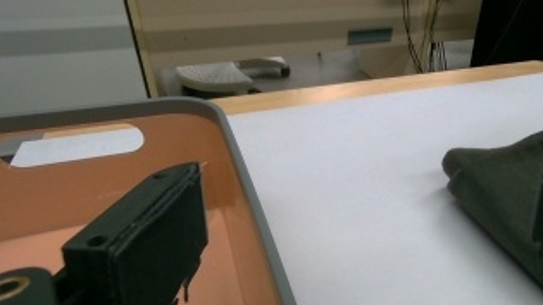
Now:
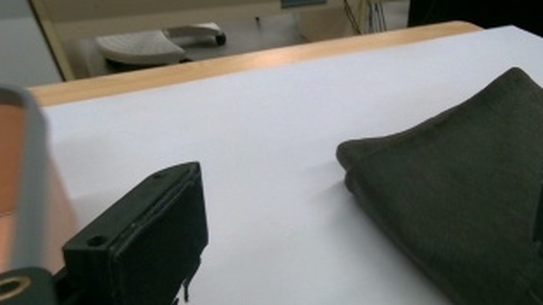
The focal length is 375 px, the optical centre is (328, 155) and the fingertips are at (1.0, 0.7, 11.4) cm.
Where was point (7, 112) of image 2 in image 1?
[196, 122]
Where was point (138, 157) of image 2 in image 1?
[264, 168]
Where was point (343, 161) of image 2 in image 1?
[451, 165]
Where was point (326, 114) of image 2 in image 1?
[422, 137]
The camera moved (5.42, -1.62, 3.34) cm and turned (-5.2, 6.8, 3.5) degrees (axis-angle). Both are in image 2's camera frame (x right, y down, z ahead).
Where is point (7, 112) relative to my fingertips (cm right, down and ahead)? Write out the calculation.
In image 1: (196, 122)
Lens distortion: small
Corrected for the turn = (196, 122) rotated by (5.2, -6.8, -3.5) degrees = (139, 95)
Disparity in x = 139 − 7 = 132 px
Pixels from centre = 139 − 328 = -189 px
Depth = (focal length × move right − pixels from centre × move ahead) / disparity = (375 × 5.42 − (-189) × 3.34) / 132 = (2032.5 − (-631.26)) / 132 = 2663.76 / 132 = 20.2 cm
Right of the camera = (x − centre x) × depth / focal length = (7 − 328) × 20.2 / 375 = -17.3 cm
Down from the camera = (y − centre y) × depth / focal length = (112 − 155) × 20.2 / 375 = -2.3 cm
Offset = (right, down, depth) − fingertips = (-17.3, -2.3, 20.2) − (1.0, 0.7, 11.4) = (-18.3, -3.0, 8.8) cm
Would the fingertips close on that exact spot? no
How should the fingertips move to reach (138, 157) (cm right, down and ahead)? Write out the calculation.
In image 1: (264, 168)
Lens distortion: small
Corrected for the turn = (264, 168) rotated by (5.2, -6.8, -3.5) degrees = (217, 139)
Disparity in x = 217 − 138 = 79 px
Pixels from centre = 217 − 328 = -111 px
Depth = (focal length × move right − pixels from centre × move ahead) / disparity = (375 × 5.42 − (-111) × 3.34) / 79 = (2032.5 − (-370.74)) / 79 = 2403.24 / 79 = 30.4 cm
Right of the camera = (x − centre x) × depth / focal length = (138 − 328) × 30.4 / 375 = -15.4 cm
Down from the camera = (y − centre y) × depth / focal length = (157 − 155) × 30.4 / 375 = 0.2 cm
Offset = (right, down, depth) − fingertips = (-15.4, 0.2, 30.4) − (1.0, 0.7, 11.4) = (-16.4, -0.5, 19.0) cm
Would the fingertips close on that exact spot? no
